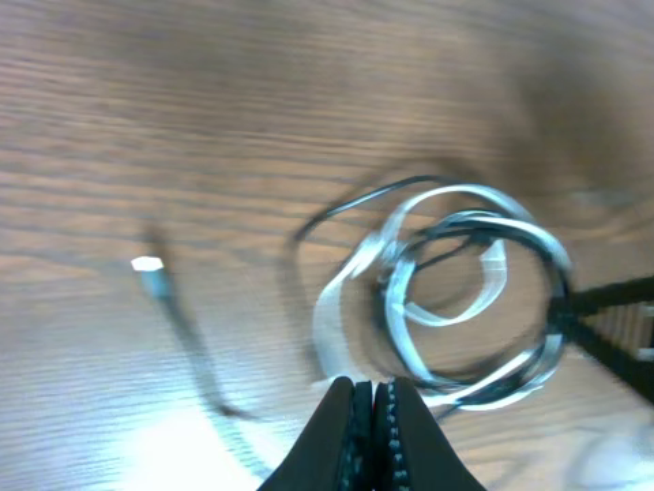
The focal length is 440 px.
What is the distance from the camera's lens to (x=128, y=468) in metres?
0.28

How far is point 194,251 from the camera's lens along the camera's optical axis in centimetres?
30.1

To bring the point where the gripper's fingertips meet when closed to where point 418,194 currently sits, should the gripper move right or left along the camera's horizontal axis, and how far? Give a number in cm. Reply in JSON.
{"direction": "right", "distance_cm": 6.5}

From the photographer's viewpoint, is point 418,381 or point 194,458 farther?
point 418,381

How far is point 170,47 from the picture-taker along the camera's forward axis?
0.999 ft

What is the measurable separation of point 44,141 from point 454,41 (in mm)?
310

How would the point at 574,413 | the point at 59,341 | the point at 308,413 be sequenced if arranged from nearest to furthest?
the point at 59,341 < the point at 308,413 < the point at 574,413

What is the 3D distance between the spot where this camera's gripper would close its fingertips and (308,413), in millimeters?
237

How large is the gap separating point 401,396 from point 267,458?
0.850ft

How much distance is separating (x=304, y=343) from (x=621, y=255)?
324mm

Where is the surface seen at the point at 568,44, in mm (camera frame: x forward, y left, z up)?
(404, -234, 195)

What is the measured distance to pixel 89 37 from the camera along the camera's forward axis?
0.957 feet

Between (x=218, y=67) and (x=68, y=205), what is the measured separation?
13.0cm

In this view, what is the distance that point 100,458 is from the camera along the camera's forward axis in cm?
27.9

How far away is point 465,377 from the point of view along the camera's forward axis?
1.149ft

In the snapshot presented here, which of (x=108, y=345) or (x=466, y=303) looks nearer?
(x=108, y=345)

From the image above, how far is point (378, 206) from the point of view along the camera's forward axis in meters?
0.34

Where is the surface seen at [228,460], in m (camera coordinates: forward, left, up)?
(0.299, 0.064, -0.142)

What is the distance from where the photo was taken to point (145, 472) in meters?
0.28

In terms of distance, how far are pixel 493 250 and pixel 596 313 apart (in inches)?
5.52

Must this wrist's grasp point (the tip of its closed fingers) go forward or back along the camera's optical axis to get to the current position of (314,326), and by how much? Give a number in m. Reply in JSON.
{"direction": "forward", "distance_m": 0.225}

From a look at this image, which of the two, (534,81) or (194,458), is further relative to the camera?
(534,81)

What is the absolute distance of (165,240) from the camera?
11.67 inches

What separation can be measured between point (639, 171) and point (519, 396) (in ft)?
0.87

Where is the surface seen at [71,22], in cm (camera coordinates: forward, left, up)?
(29.0, 15.7, 13.8)

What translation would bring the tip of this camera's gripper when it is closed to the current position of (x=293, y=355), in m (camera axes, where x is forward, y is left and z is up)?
(0.220, 0.032, -0.043)

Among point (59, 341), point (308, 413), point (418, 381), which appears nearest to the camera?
point (59, 341)
